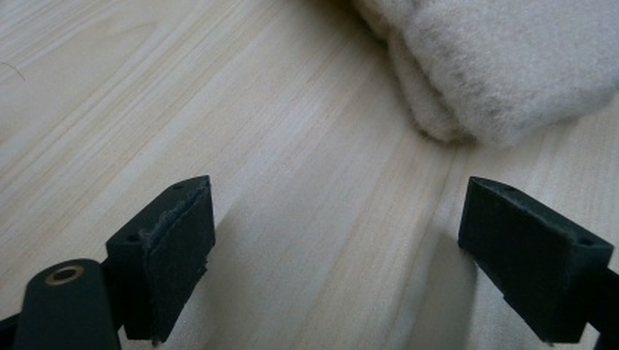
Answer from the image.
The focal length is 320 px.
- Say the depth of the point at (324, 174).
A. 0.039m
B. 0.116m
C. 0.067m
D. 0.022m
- B
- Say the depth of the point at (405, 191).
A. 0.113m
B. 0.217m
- A
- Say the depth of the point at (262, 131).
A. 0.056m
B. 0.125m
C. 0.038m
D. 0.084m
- B
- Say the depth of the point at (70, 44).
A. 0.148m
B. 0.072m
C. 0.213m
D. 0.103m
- A
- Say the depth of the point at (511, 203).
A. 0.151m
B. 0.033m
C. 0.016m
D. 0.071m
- D
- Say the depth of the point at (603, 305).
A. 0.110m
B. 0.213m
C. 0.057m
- C
